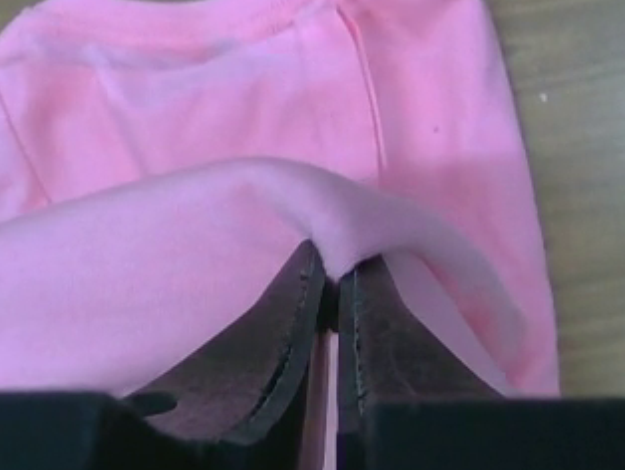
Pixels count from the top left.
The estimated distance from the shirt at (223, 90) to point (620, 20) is 148 mm.
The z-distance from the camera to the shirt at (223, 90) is 297 mm.
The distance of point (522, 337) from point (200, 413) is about 221 mm.
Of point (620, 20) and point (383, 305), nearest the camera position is point (383, 305).
